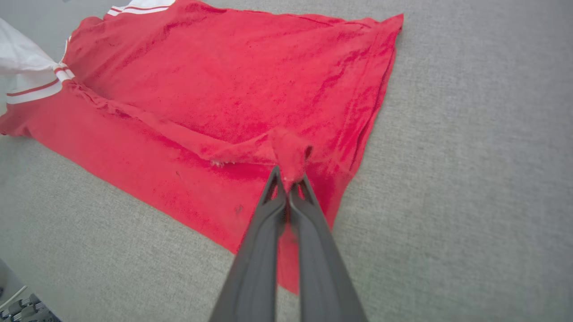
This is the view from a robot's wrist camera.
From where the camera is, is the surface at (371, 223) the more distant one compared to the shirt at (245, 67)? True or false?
False
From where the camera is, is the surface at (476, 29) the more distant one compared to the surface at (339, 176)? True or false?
True
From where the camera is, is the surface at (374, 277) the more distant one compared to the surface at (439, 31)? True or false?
False
